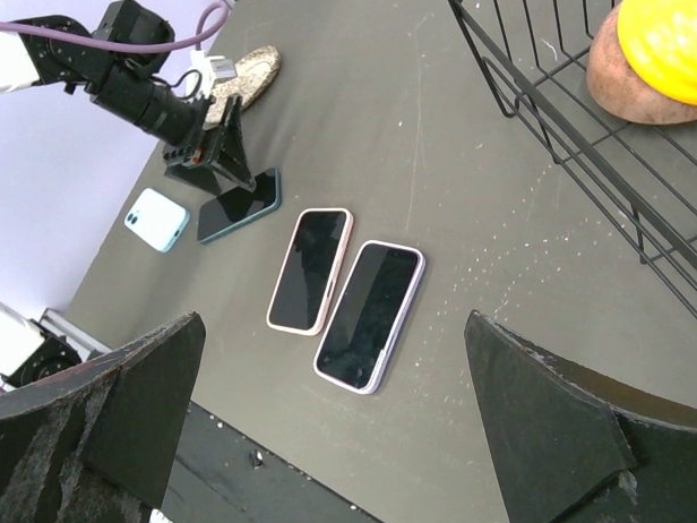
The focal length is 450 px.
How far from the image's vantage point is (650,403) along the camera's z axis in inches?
3.09

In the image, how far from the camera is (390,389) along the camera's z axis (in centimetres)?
41.4

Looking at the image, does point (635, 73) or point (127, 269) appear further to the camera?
point (127, 269)

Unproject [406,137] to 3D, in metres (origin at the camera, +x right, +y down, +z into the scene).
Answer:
(0.070, -0.148, 0.531)

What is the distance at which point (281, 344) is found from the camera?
1.635ft

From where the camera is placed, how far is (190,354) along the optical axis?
13.6 centimetres

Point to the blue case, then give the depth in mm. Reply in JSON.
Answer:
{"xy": [156, 220], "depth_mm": 706}

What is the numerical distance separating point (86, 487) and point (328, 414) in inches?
14.66

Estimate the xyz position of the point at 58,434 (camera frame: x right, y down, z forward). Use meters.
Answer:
(-0.048, 0.029, 0.072)

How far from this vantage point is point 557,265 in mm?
385

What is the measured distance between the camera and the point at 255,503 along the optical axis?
0.43 m

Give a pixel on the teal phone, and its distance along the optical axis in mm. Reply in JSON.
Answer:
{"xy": [238, 206], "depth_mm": 622}

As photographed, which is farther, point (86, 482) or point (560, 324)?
point (560, 324)

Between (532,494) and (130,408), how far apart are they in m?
0.09

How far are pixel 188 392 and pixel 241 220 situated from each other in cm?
49.1

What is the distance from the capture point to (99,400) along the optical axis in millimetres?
85

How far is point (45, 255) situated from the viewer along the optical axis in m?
0.76

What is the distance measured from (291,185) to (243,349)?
224 mm
